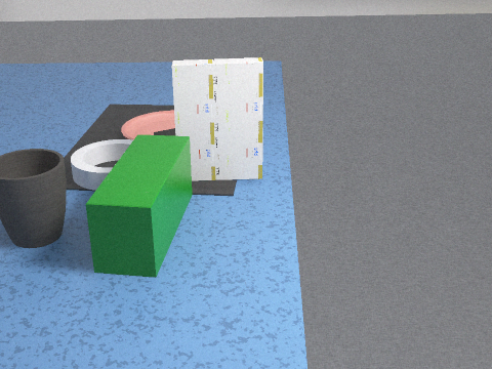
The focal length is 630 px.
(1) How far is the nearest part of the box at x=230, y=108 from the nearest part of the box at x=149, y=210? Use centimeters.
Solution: 3.0 cm
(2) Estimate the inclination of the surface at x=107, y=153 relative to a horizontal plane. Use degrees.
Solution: 90 deg
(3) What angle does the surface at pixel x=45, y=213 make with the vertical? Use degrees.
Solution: 9 deg
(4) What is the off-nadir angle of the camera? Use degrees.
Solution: 64 deg
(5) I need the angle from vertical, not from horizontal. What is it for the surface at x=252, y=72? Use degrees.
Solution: 0 deg
